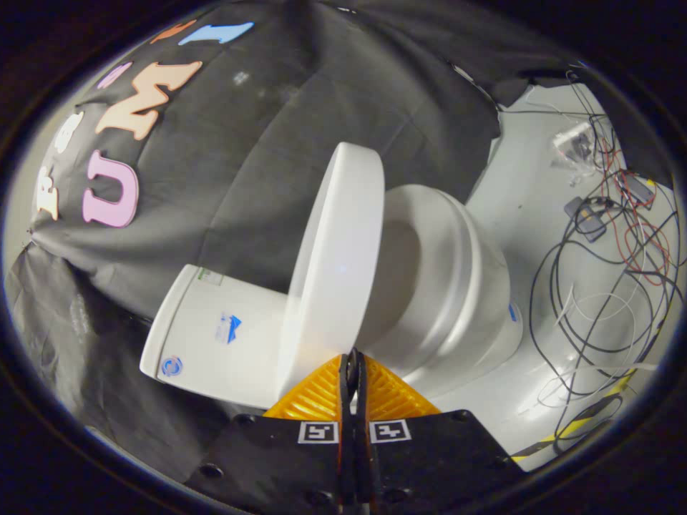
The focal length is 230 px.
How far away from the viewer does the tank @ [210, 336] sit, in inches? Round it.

It's roughly 15 in from the lens.

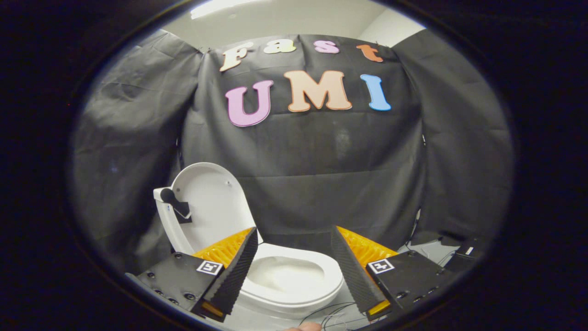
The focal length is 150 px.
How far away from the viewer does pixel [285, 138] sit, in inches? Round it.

It's roughly 29 in from the lens.

